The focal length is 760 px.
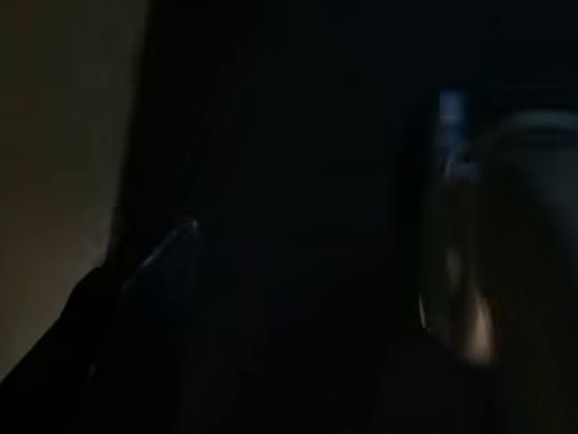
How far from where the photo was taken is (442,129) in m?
0.534

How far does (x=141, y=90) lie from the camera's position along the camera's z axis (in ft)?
1.875

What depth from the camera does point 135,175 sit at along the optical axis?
586mm

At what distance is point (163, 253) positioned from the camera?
9.6 centimetres

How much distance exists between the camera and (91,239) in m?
0.603
